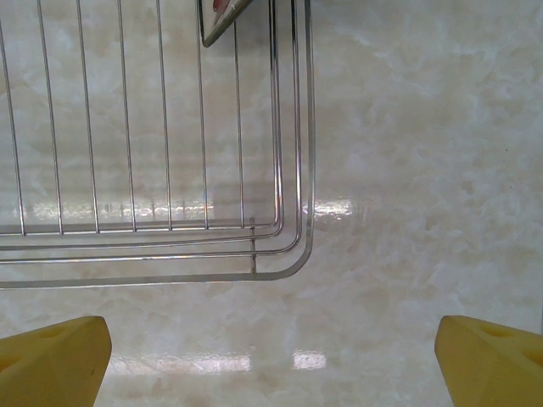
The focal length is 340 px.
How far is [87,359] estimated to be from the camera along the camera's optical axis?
8.3cm

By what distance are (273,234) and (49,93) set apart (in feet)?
0.752

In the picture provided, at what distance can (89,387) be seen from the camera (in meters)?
0.084

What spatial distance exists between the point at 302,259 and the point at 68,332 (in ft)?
0.796

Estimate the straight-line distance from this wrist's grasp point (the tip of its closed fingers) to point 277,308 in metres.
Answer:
0.225

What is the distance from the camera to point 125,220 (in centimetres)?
29.7

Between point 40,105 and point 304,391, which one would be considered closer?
point 40,105

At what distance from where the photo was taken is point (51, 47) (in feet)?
0.922

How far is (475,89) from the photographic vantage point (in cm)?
30.0

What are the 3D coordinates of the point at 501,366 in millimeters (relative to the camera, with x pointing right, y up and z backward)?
(48, -34, -70)

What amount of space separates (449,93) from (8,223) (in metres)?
0.412

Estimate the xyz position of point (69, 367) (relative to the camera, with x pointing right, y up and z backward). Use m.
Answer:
(-0.047, -0.037, -0.076)

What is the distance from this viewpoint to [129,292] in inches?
11.93

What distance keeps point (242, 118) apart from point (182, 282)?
0.158 m

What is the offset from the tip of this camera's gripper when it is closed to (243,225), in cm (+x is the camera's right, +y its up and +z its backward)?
(-2.6, 1.8, -20.7)

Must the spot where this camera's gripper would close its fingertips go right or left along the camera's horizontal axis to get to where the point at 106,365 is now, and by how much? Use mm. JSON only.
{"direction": "left", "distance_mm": 47}

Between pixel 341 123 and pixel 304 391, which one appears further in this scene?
pixel 304 391

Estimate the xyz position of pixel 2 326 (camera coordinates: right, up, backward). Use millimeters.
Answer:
(-245, -109, -300)

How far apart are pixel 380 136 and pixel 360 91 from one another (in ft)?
0.144

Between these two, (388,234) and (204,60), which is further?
(388,234)

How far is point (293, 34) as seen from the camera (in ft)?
0.947

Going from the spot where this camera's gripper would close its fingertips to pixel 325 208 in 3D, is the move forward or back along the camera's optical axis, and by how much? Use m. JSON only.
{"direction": "forward", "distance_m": 0.211}

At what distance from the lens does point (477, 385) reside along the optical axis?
3.05 inches

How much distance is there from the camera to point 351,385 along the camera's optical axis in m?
0.321

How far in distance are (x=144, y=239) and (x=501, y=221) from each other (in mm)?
332
